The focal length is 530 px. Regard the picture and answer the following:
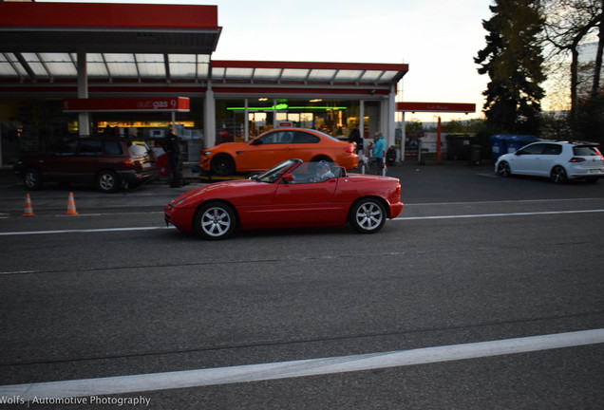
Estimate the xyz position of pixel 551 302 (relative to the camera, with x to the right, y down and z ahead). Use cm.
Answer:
(250, 97, 526)

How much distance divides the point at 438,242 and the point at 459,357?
14.6 feet

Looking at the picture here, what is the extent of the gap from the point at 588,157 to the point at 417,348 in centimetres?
1661

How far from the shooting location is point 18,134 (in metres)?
23.7

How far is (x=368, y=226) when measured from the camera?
8.97 m

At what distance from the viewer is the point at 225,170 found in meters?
17.1

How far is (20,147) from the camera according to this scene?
23.8 metres

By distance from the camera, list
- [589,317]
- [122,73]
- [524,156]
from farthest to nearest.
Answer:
[122,73], [524,156], [589,317]

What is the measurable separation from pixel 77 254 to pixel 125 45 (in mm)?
13509

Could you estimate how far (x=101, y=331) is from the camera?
14.8 ft

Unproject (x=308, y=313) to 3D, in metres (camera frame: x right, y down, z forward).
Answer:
(0.06, 1.02, 4.94)

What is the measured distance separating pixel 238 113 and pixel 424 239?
1817cm

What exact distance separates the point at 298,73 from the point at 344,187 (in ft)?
54.8

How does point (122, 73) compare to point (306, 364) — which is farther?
point (122, 73)

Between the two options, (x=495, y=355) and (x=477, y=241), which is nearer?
(x=495, y=355)

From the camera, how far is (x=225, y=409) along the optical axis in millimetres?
3234

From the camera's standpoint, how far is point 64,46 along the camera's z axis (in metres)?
18.8

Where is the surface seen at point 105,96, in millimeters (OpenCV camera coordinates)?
(-9037, -5011, 24219)

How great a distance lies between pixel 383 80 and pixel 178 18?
1192cm

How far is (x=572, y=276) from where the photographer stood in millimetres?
6215

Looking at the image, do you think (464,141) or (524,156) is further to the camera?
(464,141)

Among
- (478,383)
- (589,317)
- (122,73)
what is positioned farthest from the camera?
(122,73)

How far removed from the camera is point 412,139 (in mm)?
29562
